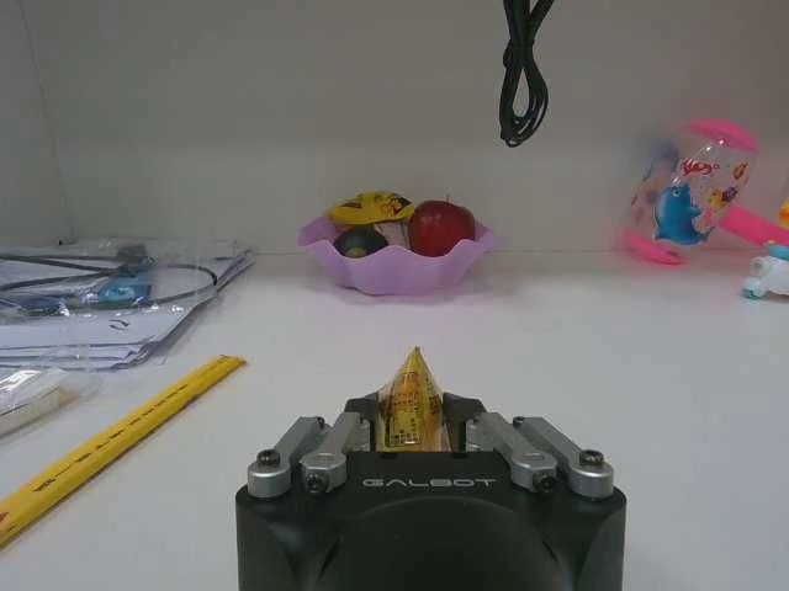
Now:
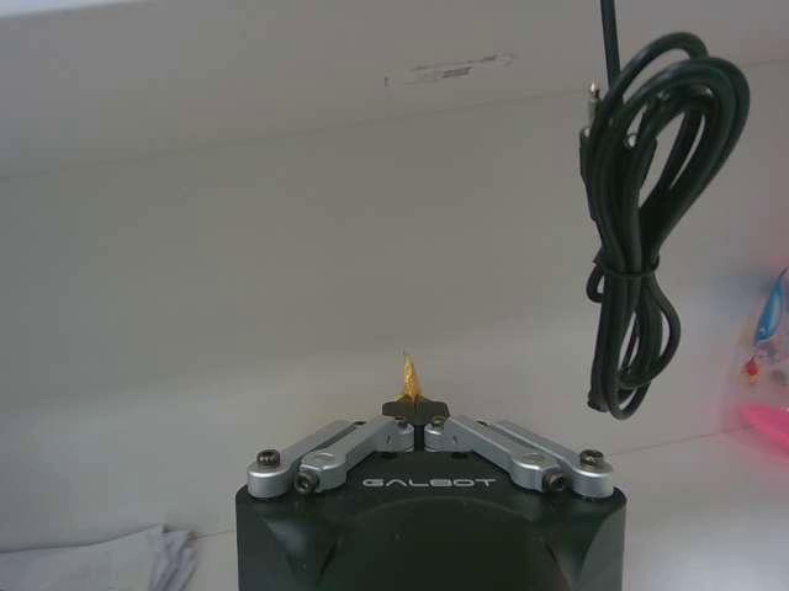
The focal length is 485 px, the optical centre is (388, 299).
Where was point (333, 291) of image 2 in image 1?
[369, 97]
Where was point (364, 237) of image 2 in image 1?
[396, 62]
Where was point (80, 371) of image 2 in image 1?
[193, 123]
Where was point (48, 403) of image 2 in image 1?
[170, 142]
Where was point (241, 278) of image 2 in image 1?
[309, 76]
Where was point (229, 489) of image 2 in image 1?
[278, 225]
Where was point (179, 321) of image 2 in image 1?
[263, 100]
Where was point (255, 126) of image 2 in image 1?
out of view
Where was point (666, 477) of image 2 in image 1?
[562, 262]
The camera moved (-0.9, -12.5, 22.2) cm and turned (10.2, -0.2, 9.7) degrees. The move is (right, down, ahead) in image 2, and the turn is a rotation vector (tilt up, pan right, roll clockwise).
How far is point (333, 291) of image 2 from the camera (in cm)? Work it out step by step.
In image 1: (369, 97)
Lens distortion: small
Without the rotation = (369, 97) rotated by (-10.2, 0.2, -9.7) degrees = (347, 197)
Disparity in y = 197 − 291 = -94 px
Pixels from centre = 197 − 299 = -102 px
Depth = (focal length × move down − pixels from centre × move ahead) / disparity = (485 × (-12.5) − (-102) × 22.2) / (-94) = (-6062.5 − (-2264.4)) / (-94) = -3798.1 / (-94) = 40.4 cm
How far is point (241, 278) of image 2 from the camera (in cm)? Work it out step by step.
In image 1: (309, 76)
Lens distortion: small
Without the rotation = (309, 76) rotated by (-10.2, 0.2, -9.7) degrees = (288, 188)
Disparity in y = 188 − 278 = -90 px
Pixels from centre = 188 − 299 = -111 px
Depth = (focal length × move down − pixels from centre × move ahead) / disparity = (485 × (-12.5) − (-111) × 22.2) / (-90) = (-6062.5 − (-2464.2)) / (-90) = -3598.3 / (-90) = 40.0 cm
